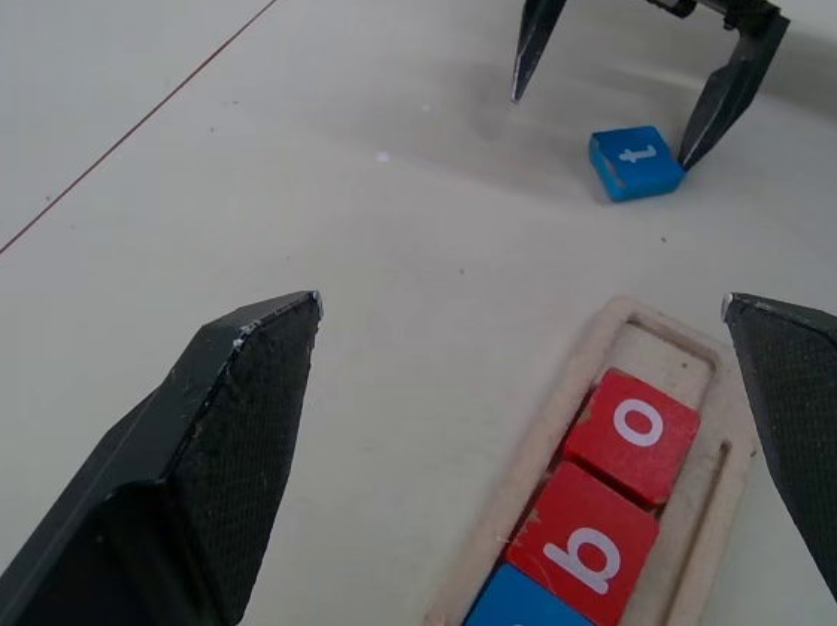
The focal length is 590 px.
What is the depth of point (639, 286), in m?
0.206
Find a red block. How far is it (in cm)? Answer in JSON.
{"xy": [584, 540], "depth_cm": 15.1}
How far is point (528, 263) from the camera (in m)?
0.209
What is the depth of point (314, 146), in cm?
23.0
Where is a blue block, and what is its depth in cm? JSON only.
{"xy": [634, 163], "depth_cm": 22.9}
